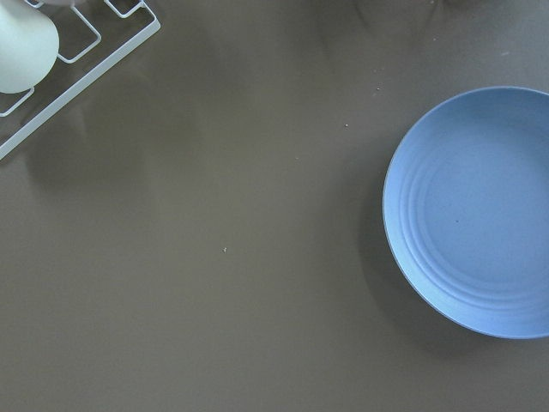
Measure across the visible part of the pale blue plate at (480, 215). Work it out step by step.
Physical size ≈ 21.1 cm
Edge pixels: (465, 93), (465, 327)
Apparent size = 327 - 93 = 234 px
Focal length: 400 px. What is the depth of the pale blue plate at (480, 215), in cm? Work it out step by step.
Distance = focal length * physical size / apparent size = 400 * 21.1 / 234 = 36.1 cm
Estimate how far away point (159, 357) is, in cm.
37.6
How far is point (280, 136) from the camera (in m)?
0.40
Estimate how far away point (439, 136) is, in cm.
38.1
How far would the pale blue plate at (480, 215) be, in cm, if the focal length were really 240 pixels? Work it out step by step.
Distance = focal length * physical size / apparent size = 240 * 21.1 / 234 = 21.6 cm
